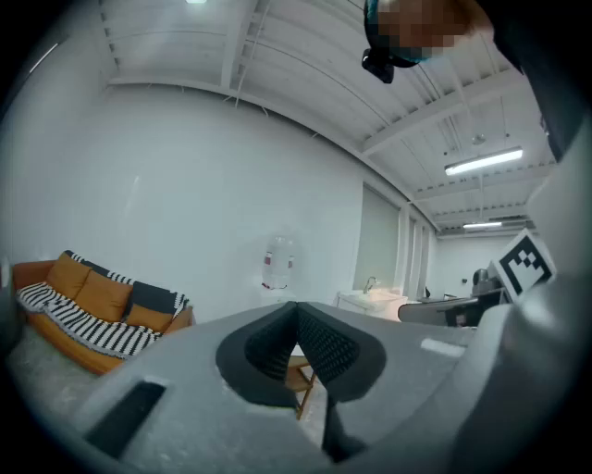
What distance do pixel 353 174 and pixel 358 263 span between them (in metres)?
1.38

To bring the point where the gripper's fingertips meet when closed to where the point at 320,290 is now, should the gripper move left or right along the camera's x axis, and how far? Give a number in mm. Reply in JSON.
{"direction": "right", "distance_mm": 266}

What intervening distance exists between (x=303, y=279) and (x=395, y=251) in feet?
8.15

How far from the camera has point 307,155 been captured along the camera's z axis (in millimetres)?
1595

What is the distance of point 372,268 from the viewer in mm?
2264

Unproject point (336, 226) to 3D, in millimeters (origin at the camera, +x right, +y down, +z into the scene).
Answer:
(491, -103, 1699)

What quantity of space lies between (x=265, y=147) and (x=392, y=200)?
2.82 m

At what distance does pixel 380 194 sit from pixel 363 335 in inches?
123.32

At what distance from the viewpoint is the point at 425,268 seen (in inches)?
127.66

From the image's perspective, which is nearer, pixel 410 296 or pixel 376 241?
pixel 376 241

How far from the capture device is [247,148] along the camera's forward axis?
1.28 metres

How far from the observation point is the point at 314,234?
1549mm

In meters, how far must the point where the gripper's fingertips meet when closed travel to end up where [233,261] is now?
1.22

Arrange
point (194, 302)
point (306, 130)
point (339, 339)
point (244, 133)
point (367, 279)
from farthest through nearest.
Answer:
point (367, 279) > point (306, 130) > point (244, 133) > point (194, 302) > point (339, 339)

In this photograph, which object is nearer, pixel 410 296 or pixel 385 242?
pixel 385 242

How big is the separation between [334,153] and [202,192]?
1.75m

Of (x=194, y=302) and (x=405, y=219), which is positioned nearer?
(x=194, y=302)

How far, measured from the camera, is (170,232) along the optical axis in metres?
0.95

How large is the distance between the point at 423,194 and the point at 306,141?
2984mm

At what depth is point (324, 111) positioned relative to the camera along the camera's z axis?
56.25 inches

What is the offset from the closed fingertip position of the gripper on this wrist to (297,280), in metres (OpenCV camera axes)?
(-0.002, 0.432, 1.309)

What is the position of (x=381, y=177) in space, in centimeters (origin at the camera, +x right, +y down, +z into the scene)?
(163.2, -110.6, 234.5)

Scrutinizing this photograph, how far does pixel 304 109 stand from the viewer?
1438 millimetres

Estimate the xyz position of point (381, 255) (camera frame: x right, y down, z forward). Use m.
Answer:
(1.631, 0.394, 2.438)

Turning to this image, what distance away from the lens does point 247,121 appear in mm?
1286

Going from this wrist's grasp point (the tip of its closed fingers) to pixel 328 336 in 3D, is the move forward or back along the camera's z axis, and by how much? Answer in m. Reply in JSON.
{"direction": "back", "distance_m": 0.037}

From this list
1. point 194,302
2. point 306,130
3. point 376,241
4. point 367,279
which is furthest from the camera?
point 376,241
